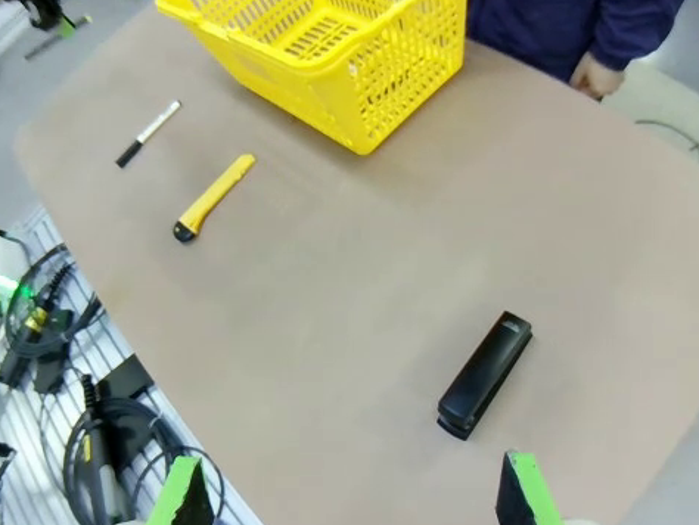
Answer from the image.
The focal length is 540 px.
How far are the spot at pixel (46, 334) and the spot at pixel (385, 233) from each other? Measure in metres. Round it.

0.53 m

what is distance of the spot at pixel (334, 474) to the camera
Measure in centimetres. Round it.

50 cm

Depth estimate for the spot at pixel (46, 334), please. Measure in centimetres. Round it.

72 cm

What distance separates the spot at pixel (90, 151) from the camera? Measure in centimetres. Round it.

94 cm

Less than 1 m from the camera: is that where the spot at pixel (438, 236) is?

yes

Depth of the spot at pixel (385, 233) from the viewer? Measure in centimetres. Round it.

60 cm

